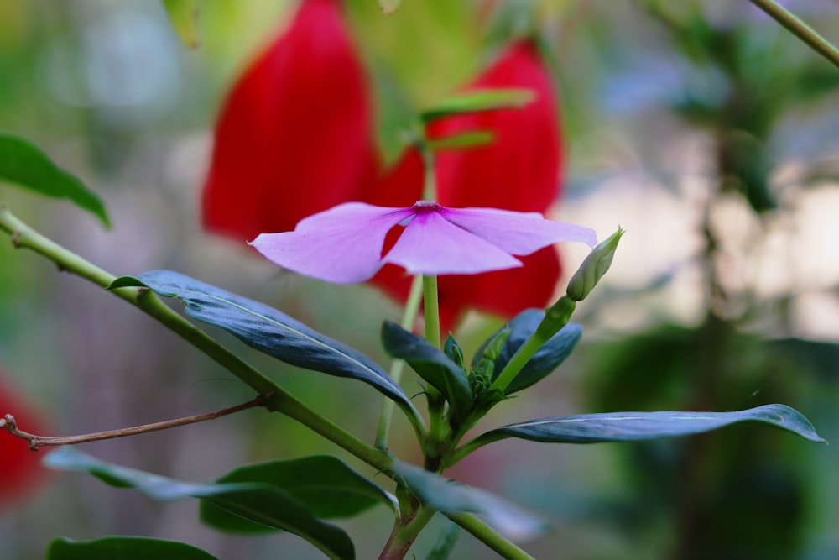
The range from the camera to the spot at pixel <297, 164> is 8.8 inches.
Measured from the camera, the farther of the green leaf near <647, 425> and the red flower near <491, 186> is the red flower.
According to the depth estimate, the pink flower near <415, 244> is 4.9 inches from the camera.
